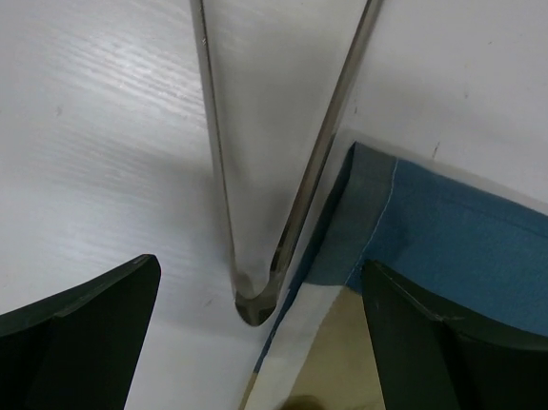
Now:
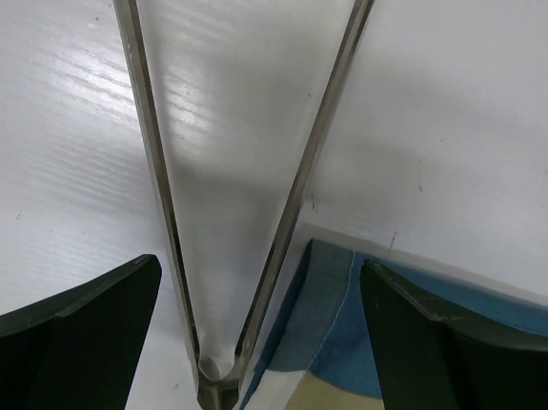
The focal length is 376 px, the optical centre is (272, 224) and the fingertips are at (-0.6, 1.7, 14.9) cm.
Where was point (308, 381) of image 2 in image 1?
[344, 298]
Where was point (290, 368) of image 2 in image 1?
[326, 283]
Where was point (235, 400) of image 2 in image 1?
[272, 312]
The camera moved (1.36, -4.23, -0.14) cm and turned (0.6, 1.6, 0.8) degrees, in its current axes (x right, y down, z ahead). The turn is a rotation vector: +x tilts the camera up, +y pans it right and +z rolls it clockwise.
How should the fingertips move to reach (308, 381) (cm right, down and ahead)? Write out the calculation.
Match in image 1: (344, 298)
Lens distortion: small
With the camera's turn undone = (344, 298) rotated by (-0.6, -1.6, -0.8) degrees = (334, 301)
Parallax in y = 301 − 381 = -80 px
Pixels from centre = 301 − 224 = 77 px
Depth = (focal length × move down − pixels from centre × move ahead) / parallax = (376 × (-4.23) − 77 × (-0.14)) / (-80) = (-1590.48 − (-10.78)) / (-80) = -1579.7 / (-80) = 19.7 cm
Right of the camera = (x − centre x) × depth / focal length = (308 − 272) × 19.7 / 376 = 1.9 cm
Down from the camera = (y − centre y) × depth / focal length = (381 − 224) × 19.7 / 376 = 8.2 cm
From the fingertips = (right, down, depth) − fingertips = (1.9, 8.2, 19.7) − (-0.6, 1.7, 14.9) = (2.5, 6.5, 4.8) cm
Between the fingers? no
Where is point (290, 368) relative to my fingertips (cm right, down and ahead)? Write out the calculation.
Match in image 1: (326, 283)
Lens distortion: small
With the camera's turn undone = (326, 283) rotated by (-0.6, -1.6, -0.8) degrees = (316, 286)
Parallax in y = 286 − 368 = -82 px
Pixels from centre = 286 − 224 = 62 px
Depth = (focal length × move down − pixels from centre × move ahead) / parallax = (376 × (-4.23) − 62 × (-0.14)) / (-82) = (-1590.48 − (-8.68)) / (-82) = -1581.8 / (-82) = 19.3 cm
Right of the camera = (x − centre x) × depth / focal length = (290 − 272) × 19.3 / 376 = 0.9 cm
Down from the camera = (y − centre y) × depth / focal length = (368 − 224) × 19.3 / 376 = 7.4 cm
From the fingertips = (right, down, depth) − fingertips = (0.9, 7.4, 19.3) − (-0.6, 1.7, 14.9) = (1.5, 5.7, 4.4) cm
Between the fingers? no
